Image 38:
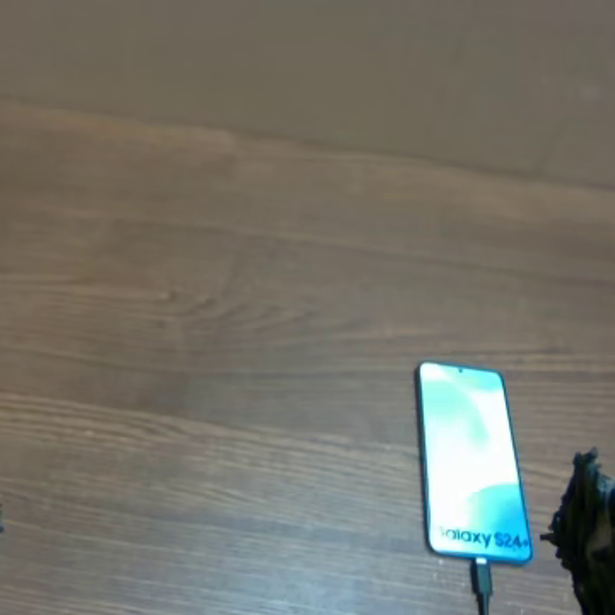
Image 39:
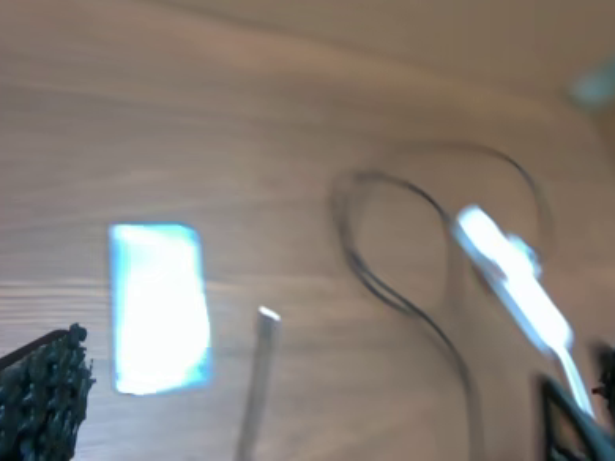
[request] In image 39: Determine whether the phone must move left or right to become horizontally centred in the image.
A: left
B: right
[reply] B: right
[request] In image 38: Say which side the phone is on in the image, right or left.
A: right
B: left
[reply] A: right
